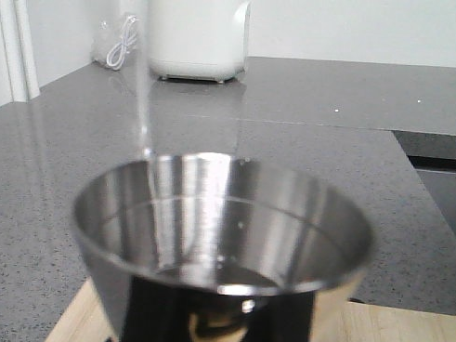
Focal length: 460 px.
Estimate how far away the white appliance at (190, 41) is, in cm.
94.3
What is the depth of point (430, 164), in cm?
73.6
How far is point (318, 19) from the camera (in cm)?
118.0
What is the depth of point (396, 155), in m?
0.61
